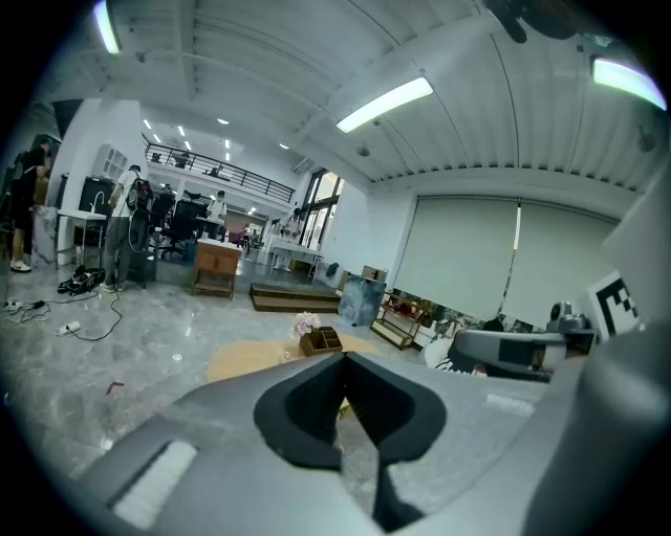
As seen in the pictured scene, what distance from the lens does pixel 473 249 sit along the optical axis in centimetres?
179.1

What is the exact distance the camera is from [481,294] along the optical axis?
1.66 metres

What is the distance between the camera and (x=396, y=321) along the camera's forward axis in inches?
91.87

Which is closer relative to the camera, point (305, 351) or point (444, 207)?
point (305, 351)

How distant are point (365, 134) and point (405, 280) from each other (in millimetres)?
2280

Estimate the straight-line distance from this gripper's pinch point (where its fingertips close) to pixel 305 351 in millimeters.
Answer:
777

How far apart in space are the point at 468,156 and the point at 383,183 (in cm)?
159.2

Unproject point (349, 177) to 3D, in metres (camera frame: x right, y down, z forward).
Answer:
(0.202, -1.811, 2.775)

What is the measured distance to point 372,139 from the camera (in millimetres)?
1824

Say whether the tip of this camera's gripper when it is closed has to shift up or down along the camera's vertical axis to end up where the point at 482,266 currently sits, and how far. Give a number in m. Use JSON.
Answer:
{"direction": "up", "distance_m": 0.122}

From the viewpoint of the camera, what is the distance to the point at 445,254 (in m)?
2.08

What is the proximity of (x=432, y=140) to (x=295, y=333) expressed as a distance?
97.73 inches

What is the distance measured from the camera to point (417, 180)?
2242mm

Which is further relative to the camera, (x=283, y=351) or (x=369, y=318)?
(x=369, y=318)

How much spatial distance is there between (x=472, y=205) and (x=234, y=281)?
362.0cm

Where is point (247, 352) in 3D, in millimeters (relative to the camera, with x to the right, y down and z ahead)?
(-424, 377, 632)

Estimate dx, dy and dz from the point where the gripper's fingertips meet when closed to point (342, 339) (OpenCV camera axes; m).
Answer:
(0.014, 0.415, 0.926)

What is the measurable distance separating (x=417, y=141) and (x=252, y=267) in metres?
3.51

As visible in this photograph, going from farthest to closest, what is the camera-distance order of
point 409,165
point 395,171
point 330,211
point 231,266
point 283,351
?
point 330,211, point 395,171, point 409,165, point 231,266, point 283,351

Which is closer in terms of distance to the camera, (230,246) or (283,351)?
(283,351)

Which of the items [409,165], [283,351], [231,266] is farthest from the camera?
[409,165]

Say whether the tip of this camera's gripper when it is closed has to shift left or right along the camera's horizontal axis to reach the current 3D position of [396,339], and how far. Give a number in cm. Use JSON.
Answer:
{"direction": "right", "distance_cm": 78.4}

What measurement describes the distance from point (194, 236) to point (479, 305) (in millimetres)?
4795

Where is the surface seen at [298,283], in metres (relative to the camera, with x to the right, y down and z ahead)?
(-0.768, 0.221, 2.924)

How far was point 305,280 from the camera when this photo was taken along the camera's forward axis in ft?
10.99

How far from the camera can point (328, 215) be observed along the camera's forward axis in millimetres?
4630

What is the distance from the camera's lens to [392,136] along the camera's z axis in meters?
1.64
